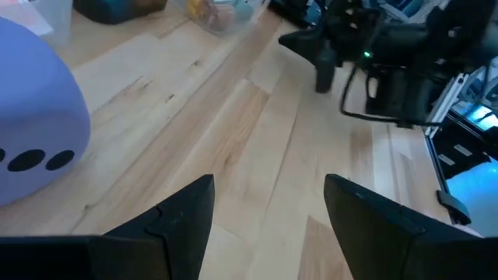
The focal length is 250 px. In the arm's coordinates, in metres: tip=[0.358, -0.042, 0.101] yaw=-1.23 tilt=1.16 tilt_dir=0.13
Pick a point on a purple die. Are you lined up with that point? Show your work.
Purple die: pixel (43, 112)
Where the gripper would land if lowered vertically: (199, 263)
Offset right in the image ≈ -0.108 m
Offset up in the image ≈ 0.035 m
Image right, in the arm's axes = (cos(yaw), sin(yaw)) = (cos(-1.23), sin(-1.23)) = (0.334, -0.942)
Image up, in the arm's axes = (-sin(yaw), cos(yaw)) = (0.942, 0.334)
Move = offset right × image right + offset up × image up = -0.108 × (0.334, -0.942) + 0.035 × (0.942, 0.334) = (-0.003, 0.113) m
Goal = tip + move = (0.358, -0.042) + (-0.003, 0.113) = (0.355, 0.071) m
Distance to move = √((-0.003)² + 0.113²) = 0.113 m
Lined up (within 0.02 m)? 0.113 ≥ 0.02, so no
